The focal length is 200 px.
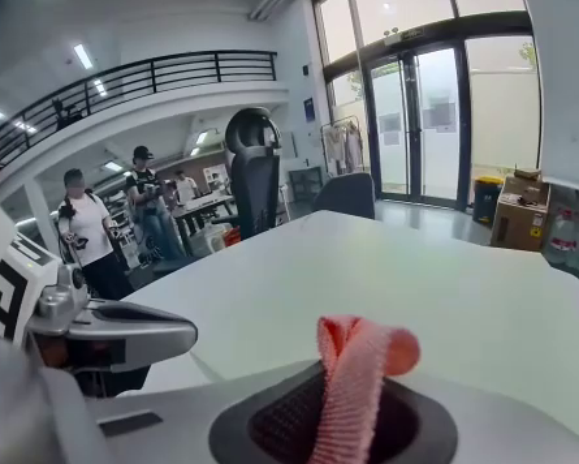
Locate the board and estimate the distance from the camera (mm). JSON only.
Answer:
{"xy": [439, 290], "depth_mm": 204}

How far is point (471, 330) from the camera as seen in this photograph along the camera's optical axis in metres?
0.133

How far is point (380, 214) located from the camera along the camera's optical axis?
2821 mm

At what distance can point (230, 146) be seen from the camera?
667 mm

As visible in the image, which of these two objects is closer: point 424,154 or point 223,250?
point 223,250

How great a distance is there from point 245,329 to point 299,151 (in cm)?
476.6

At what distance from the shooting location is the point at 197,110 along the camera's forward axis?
3.491 meters

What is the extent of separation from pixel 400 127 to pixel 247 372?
3547 millimetres

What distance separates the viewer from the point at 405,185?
2.933 m

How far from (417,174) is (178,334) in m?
3.432

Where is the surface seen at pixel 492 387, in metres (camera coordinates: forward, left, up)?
(0.075, -0.163, -0.128)

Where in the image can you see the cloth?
(349, 417)

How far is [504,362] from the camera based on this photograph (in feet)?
0.281

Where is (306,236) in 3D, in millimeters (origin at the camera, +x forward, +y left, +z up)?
(491, -41, -11)

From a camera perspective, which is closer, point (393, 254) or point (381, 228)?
point (393, 254)

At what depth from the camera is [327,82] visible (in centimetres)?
355.1

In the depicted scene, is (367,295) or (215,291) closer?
(367,295)

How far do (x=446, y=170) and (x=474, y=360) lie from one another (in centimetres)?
317.9

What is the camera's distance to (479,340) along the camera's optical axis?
119 mm
